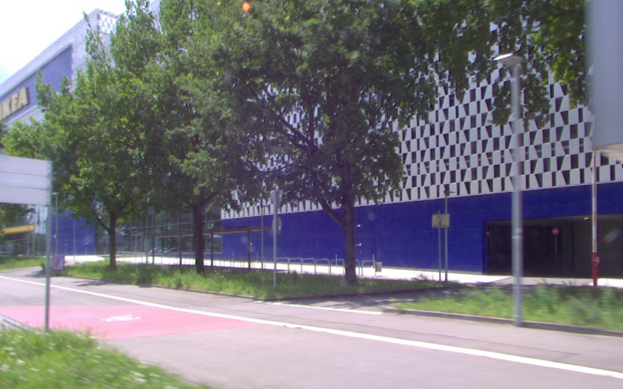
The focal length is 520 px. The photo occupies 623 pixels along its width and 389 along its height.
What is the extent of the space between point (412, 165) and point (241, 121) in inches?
731

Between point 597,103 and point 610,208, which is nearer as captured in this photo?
point 597,103

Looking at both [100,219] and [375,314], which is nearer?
[375,314]

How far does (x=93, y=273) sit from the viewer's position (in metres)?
27.1

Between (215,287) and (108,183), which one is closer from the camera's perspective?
(215,287)

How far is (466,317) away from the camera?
9.89m

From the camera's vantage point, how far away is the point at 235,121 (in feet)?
58.2

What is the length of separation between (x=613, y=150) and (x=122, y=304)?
12.6 metres

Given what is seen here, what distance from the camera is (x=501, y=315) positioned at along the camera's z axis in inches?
375

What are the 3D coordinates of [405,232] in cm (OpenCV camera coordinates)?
(625, 241, 3440)

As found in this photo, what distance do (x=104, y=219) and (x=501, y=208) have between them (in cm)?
2791

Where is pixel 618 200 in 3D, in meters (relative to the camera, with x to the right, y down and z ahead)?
(15.12, 0.28, 25.42)

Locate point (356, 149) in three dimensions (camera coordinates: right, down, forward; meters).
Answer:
(1.38, -1.29, 16.15)

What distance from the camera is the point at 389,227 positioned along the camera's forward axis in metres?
35.4

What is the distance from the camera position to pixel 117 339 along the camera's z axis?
924cm

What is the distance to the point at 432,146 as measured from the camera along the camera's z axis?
109 ft

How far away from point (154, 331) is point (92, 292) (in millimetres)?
10001

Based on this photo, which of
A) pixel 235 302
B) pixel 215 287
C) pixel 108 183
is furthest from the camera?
pixel 108 183

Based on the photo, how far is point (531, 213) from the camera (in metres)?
28.5

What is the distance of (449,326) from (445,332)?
637 mm

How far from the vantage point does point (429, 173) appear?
33.3 m

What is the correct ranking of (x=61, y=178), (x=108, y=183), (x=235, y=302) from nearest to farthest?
1. (x=235, y=302)
2. (x=108, y=183)
3. (x=61, y=178)

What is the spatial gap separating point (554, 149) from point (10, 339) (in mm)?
27106
